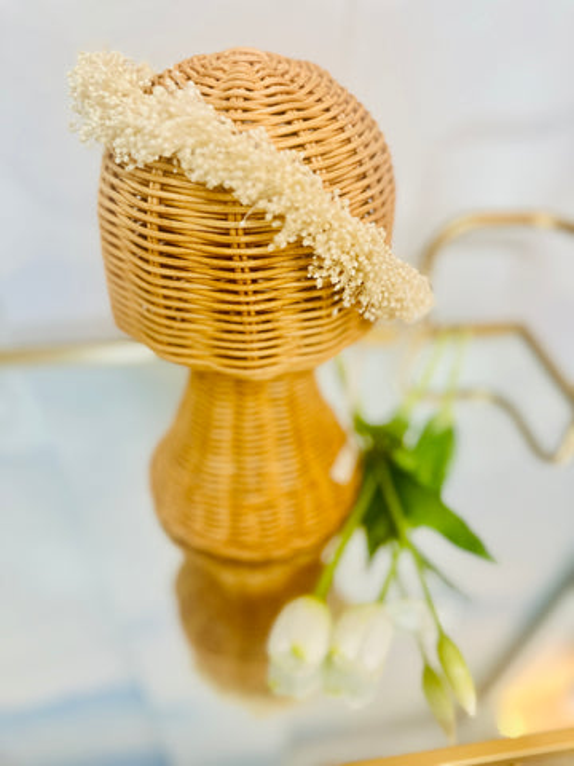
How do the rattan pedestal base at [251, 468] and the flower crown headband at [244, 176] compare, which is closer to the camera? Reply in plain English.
In the depth comparison of the rattan pedestal base at [251, 468] and the flower crown headband at [244, 176], the closer one is the flower crown headband.
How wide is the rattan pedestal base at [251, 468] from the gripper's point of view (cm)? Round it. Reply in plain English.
The true width of the rattan pedestal base at [251, 468] is 14 cm.
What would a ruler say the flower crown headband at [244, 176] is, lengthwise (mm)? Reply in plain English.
The estimated length of the flower crown headband at [244, 176] is 239 mm.
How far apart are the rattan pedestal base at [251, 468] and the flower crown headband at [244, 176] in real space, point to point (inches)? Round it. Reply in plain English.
A string stretched from the rattan pedestal base at [251, 468] to the flower crown headband at [244, 176] would measure 10 in.
